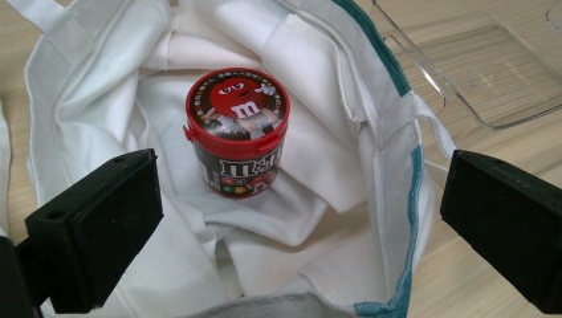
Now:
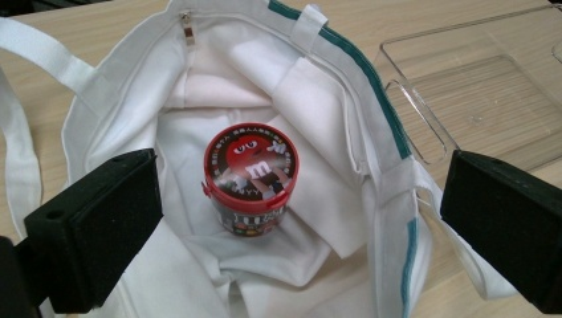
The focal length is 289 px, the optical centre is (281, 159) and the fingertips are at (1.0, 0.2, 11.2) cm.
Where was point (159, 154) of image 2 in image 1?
[140, 114]
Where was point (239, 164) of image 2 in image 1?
[224, 105]
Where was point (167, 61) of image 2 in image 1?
[149, 17]
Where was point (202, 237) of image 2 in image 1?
[186, 197]
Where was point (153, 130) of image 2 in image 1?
[132, 86]
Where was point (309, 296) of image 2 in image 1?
[305, 257]
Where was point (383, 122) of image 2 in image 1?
[379, 65]
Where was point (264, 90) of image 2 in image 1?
[252, 50]
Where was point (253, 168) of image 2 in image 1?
[240, 108]
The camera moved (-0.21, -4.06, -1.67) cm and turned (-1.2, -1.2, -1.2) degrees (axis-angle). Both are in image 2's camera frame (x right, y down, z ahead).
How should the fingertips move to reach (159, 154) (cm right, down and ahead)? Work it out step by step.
Match in image 1: (140, 114)
Lens distortion: small
Without the rotation = (140, 114) rotated by (1.2, 1.2, 1.2) degrees = (148, 105)
Disparity in y = 105 - 154 = -49 px
Pixels from centre = 105 - 159 = -54 px
Depth = (focal length * move down - pixels from centre * move ahead) / disparity = (289 * (-4.06) - (-54) * (-1.67)) / (-49) = (-1173.34 - 90.18) / (-49) = -1263.52 / (-49) = 25.8 cm
Right of the camera = (x - centre x) * depth / focal length = (159 - 281) * 25.8 / 289 = -10.9 cm
Down from the camera = (y - centre y) * depth / focal length = (154 - 159) * 25.8 / 289 = -0.4 cm
From the fingertips = (right, down, depth) - fingertips = (-10.9, -0.4, 25.8) - (1.0, 0.2, 11.2) = (-11.9, -0.6, 14.6) cm
Between the fingers? no
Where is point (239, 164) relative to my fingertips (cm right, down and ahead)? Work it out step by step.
Match in image 1: (224, 105)
Lens distortion: small
Without the rotation = (224, 105) rotated by (1.2, 1.2, 1.2) degrees = (231, 98)
Disparity in y = 98 - 164 = -66 px
Pixels from centre = 98 - 159 = -61 px
Depth = (focal length * move down - pixels from centre * move ahead) / disparity = (289 * (-4.06) - (-61) * (-1.67)) / (-66) = (-1173.34 - 101.87) / (-66) = -1275.21 / (-66) = 19.3 cm
Right of the camera = (x - centre x) * depth / focal length = (239 - 281) * 19.3 / 289 = -2.8 cm
Down from the camera = (y - centre y) * depth / focal length = (164 - 159) * 19.3 / 289 = 0.3 cm
From the fingertips = (right, down, depth) - fingertips = (-2.8, 0.3, 19.3) - (1.0, 0.2, 11.2) = (-3.8, 0.1, 8.1) cm
Between the fingers? no
